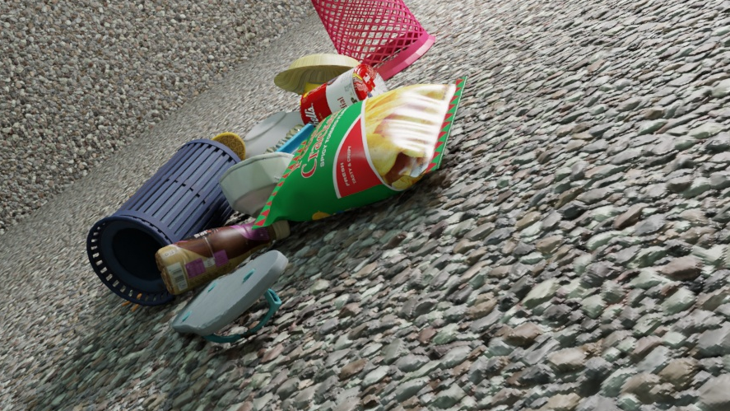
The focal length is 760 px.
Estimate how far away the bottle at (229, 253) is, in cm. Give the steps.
Endpoints: (161, 275), (288, 225)
Real size ≈ 16.9 cm
Apparent size = √((288 - 161)² + (275 - 225)²) = 136 px
Distance from the camera = focal length · real size / apparent size = 760 · 16.9 / 136 = 94.4 cm
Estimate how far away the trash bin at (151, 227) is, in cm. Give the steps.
Endpoints: (219, 142), (113, 292)
Real size ≈ 26.2 cm
Apparent size = √((219 - 113)² + (292 - 142)²) = 184 px
Distance from the camera = focal length · real size / apparent size = 760 · 26.2 / 184 = 108.2 cm
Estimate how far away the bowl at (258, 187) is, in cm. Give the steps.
Endpoints: (279, 151), (242, 213)
Real size ≈ 9.9 cm
Apparent size = √((279 - 242)² + (213 - 151)²) = 72 px
Distance from the camera = focal length · real size / apparent size = 760 · 9.9 / 72 = 104.5 cm
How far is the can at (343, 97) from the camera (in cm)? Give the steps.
Endpoints: (299, 112), (379, 74)
Real size ≈ 13.9 cm
Apparent size = √((379 - 299)² + (112 - 74)²) = 89 px
Distance from the camera = focal length · real size / apparent size = 760 · 13.9 / 89 = 118.7 cm
